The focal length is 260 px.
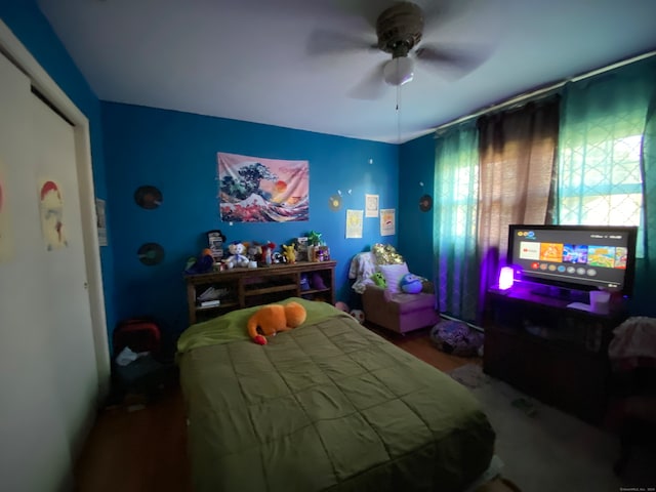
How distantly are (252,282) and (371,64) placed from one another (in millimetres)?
2296

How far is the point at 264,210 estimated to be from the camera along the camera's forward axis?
9.83 feet

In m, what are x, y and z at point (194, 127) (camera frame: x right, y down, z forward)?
(-1.35, -1.19, 2.63)

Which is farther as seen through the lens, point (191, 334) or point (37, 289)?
point (191, 334)

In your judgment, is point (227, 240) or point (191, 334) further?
point (227, 240)

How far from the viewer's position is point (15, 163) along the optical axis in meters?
1.08

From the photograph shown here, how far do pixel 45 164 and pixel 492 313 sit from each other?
331cm

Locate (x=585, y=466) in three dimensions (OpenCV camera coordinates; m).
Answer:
(1.42, 1.21, 1.44)

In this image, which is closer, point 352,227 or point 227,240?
point 227,240

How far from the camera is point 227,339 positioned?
188 cm

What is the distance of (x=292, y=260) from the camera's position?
3025mm

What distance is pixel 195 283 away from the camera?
8.08 feet

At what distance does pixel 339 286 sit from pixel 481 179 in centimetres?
209

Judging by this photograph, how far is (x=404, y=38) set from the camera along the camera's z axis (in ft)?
4.67

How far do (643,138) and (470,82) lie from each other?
1.21 meters

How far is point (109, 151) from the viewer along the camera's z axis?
2.36 metres

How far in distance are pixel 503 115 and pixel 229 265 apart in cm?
307

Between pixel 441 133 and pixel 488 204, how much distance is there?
1073 millimetres

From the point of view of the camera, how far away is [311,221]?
10.8 ft

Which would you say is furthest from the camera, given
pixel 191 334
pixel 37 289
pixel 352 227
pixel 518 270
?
pixel 352 227

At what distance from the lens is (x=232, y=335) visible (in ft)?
6.33

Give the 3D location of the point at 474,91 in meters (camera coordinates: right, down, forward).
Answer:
(1.28, -1.35, 2.29)

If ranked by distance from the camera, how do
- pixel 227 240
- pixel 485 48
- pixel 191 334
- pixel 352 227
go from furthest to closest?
1. pixel 352 227
2. pixel 227 240
3. pixel 191 334
4. pixel 485 48
